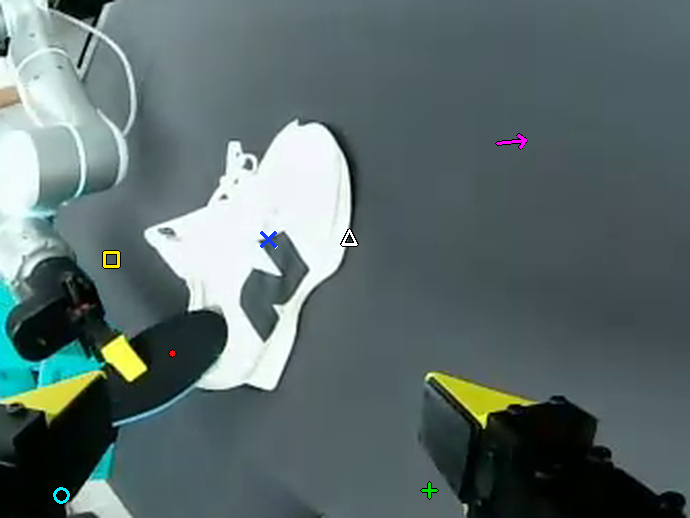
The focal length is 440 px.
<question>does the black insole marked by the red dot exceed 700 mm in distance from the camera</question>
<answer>no</answer>
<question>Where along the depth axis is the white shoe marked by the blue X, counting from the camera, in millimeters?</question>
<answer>414 mm</answer>
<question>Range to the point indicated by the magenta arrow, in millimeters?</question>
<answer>341 mm</answer>
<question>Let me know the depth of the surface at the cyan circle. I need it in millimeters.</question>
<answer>67 mm</answer>
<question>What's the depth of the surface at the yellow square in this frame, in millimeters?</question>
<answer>706 mm</answer>
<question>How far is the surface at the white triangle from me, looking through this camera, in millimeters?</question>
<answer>431 mm</answer>
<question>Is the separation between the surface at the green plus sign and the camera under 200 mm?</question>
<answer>no</answer>
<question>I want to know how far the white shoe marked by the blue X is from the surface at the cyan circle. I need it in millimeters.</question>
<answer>355 mm</answer>
